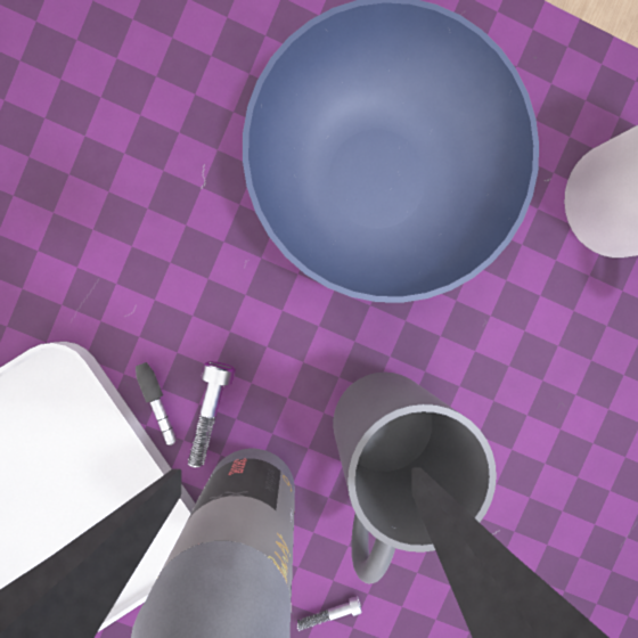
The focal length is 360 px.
- larger camera distance the plug at (155, 400) or the bottle at (229, 557): plug
- the tray at (72, 464) range from camera (metres): 0.23
- deeper object, the mug at (395, 459) vs pixel (438, 22): mug at (395, 459)
- farther from camera (the bolt at (215, 382) vs pixel (262, 76)): bolt at (215, 382)
